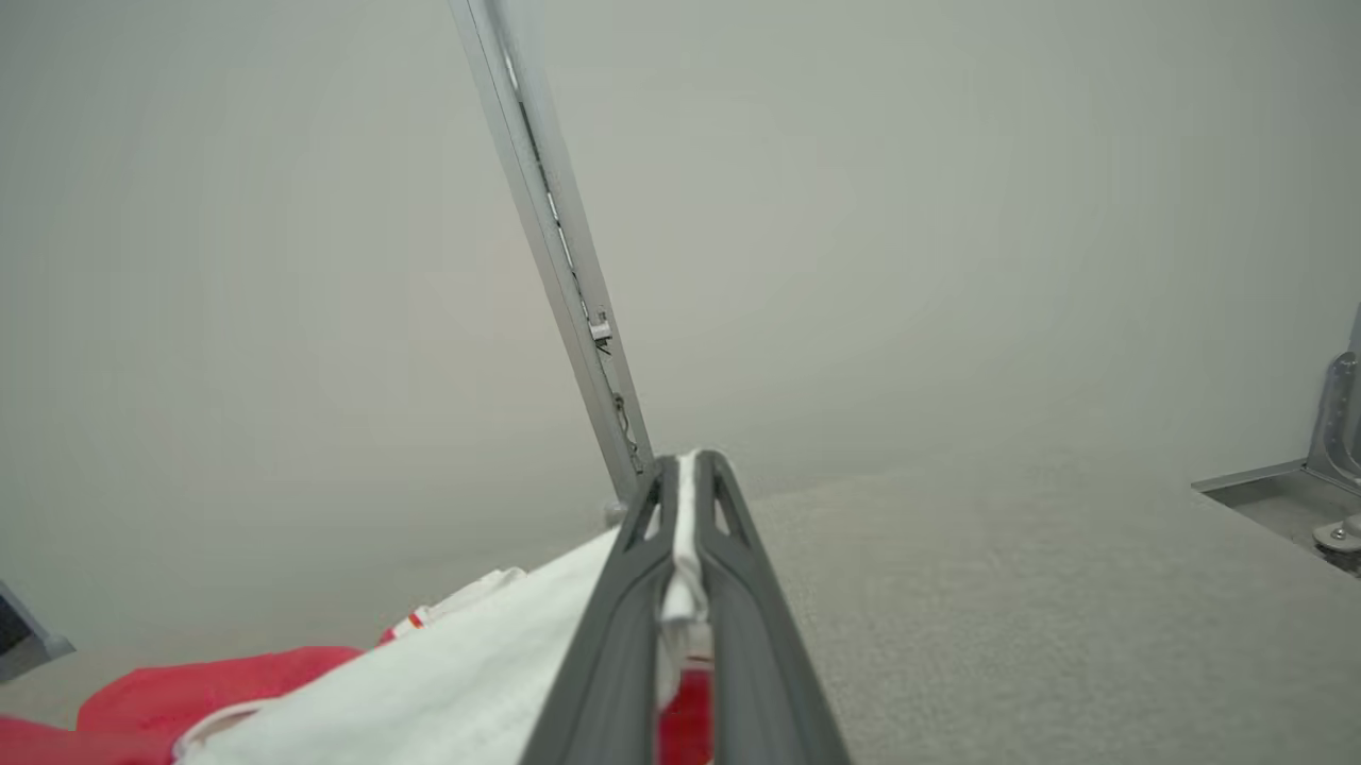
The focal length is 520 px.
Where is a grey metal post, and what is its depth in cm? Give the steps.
Position in the image: (507, 75)
Edge pixels: (532, 251), (590, 233)
Span in pixels = sqrt((590 - 532)^2 + (251 - 233)^2) = 61 px
Physical span: about 7.2 cm
Distance from the camera = focal length * physical span / span in pixels = 520 * 7.2 / 61 = 61.4 cm
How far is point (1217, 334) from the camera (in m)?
0.672
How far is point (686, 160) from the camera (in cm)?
59.5
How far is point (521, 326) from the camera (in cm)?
65.5
